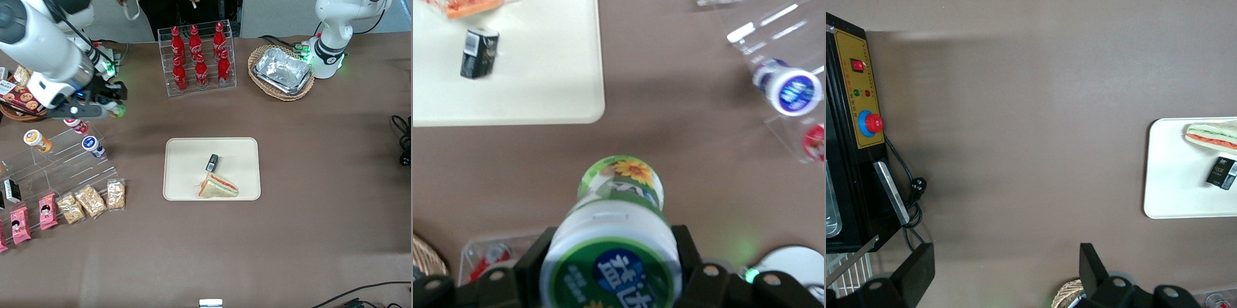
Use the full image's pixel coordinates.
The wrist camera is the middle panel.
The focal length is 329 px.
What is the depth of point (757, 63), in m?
0.53
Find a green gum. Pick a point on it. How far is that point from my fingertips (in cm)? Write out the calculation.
Where the fingertips would meet: at (618, 237), depth ≈ 15.5 cm
Green gum: at (613, 258), depth ≈ 11.7 cm
Ahead = object depth - fingertip depth = 11.7 - 15.5 = -3.8 cm
Right of the fingertips ≈ 0.0 cm
Down from the fingertips ≈ -0.5 cm
Straight-line distance = sqrt(ahead^2 + right^2 + down^2) = sqrt((-3.8)^2 + 0.0^2 + (-0.5)^2) = 3.8 cm
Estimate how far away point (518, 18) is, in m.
0.52
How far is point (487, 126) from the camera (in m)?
0.59
